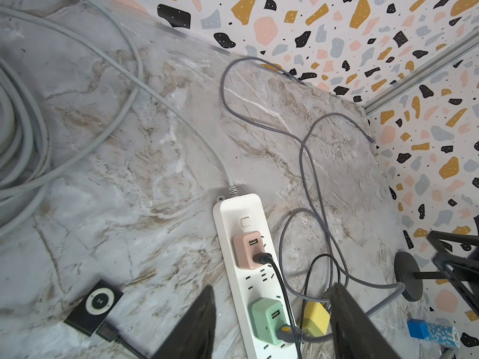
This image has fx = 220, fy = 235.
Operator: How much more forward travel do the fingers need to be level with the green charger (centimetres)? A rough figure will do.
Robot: 10
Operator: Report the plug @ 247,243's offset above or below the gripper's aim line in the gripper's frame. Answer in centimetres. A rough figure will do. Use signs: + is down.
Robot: +11
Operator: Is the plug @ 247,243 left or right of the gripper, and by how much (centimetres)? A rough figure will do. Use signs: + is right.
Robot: -3
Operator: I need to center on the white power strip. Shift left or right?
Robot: left
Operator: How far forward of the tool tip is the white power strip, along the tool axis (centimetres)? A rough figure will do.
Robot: 14
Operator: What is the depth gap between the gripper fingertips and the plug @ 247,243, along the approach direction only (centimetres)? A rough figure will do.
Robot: 14
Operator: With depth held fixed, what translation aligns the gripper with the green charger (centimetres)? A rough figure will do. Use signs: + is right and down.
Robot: [-1, +17]
